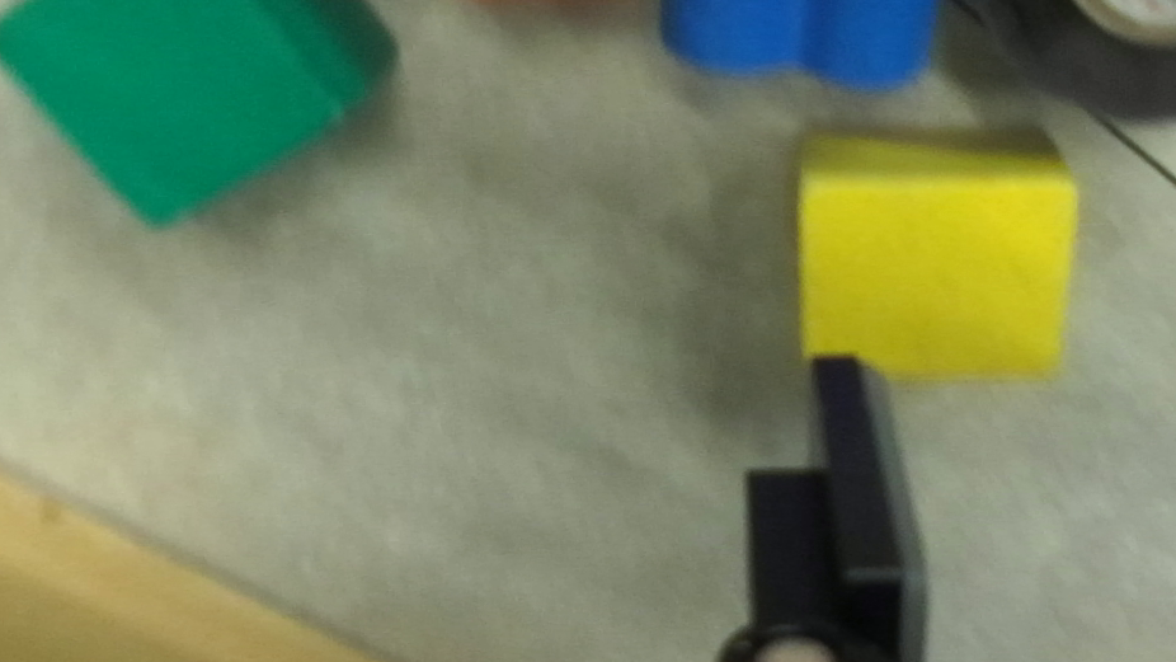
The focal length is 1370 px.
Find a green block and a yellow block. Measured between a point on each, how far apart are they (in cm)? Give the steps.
Green block: pixel (196, 48), depth ~ 19.5 cm
Yellow block: pixel (941, 211), depth ~ 20.0 cm
Gap in the image plane ~ 10.9 cm
Depth gap = 20.0 - 19.5 = 0.5 cm
Total distance = sqrt(gap in the image plane**2 + depth gap**2) = sqrt(10.9**2 + 0.5**2) = 10.9 cm
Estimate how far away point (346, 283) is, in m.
0.25
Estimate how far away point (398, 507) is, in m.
0.28
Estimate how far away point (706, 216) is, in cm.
23.8
